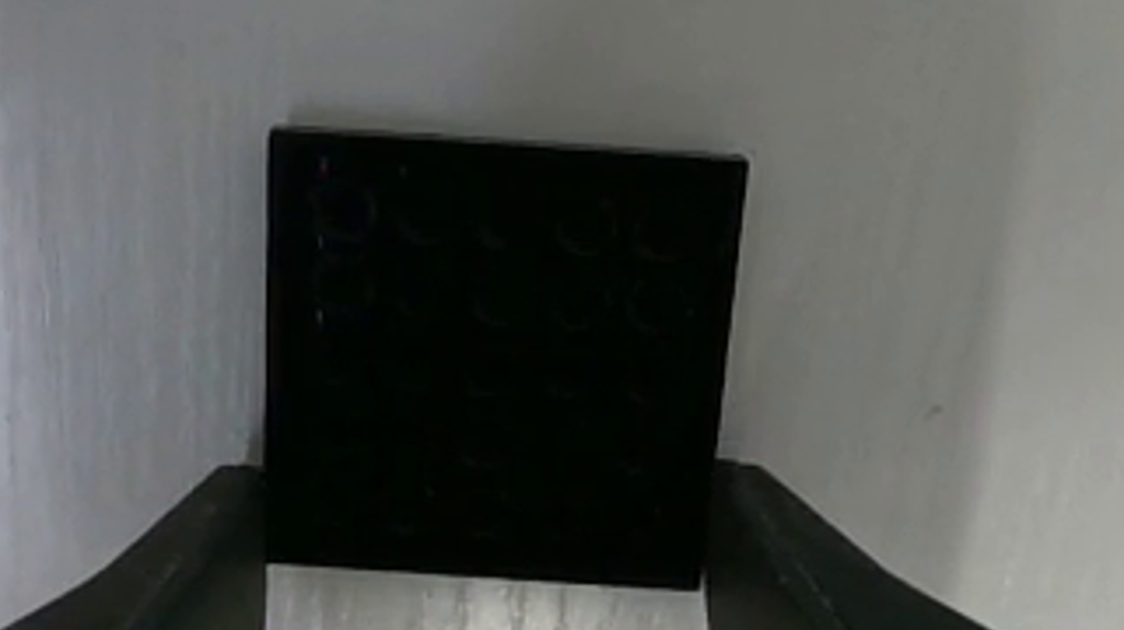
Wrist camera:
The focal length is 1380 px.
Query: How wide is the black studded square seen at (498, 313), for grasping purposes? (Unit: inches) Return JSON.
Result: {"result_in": 1.8}
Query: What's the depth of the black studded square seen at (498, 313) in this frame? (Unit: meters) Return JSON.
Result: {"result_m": 0.142}
